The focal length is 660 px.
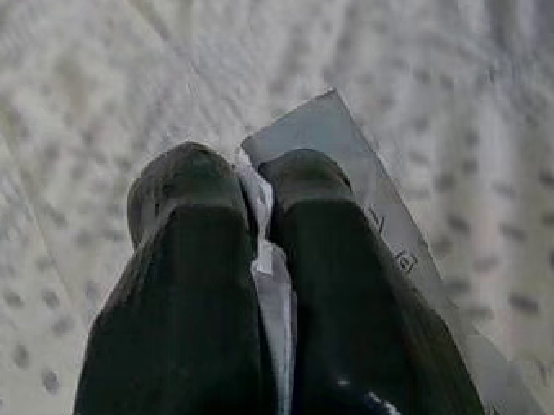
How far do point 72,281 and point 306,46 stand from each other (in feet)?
0.51

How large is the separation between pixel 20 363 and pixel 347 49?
0.643 feet

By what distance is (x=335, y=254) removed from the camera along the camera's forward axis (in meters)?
0.07

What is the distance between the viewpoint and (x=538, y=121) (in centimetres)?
26.4

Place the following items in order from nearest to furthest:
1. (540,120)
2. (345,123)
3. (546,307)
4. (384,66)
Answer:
(345,123)
(546,307)
(540,120)
(384,66)

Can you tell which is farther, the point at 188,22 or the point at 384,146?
the point at 188,22

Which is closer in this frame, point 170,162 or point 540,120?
point 170,162

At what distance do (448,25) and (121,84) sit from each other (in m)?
0.16

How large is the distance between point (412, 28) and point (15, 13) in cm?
24.7

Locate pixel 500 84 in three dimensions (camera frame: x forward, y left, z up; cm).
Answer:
(28.0, -9.1, 5.1)

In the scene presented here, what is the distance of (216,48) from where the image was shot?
0.33m

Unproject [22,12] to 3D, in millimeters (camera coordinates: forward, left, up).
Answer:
(397, 162, 124)

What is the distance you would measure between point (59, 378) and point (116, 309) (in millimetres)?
181

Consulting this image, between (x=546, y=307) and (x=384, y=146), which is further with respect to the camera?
(x=384, y=146)

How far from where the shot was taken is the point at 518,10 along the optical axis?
1.011 ft

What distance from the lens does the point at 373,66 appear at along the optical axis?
0.30 metres

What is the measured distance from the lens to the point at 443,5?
31.9 cm

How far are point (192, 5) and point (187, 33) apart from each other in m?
0.03

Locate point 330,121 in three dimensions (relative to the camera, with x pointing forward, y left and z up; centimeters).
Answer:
(12.0, -0.9, 1.5)

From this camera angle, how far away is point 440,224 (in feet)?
0.79

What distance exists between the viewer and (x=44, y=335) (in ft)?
0.78

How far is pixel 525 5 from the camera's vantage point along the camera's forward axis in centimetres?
31.0

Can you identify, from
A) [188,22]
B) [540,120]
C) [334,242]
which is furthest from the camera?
[188,22]
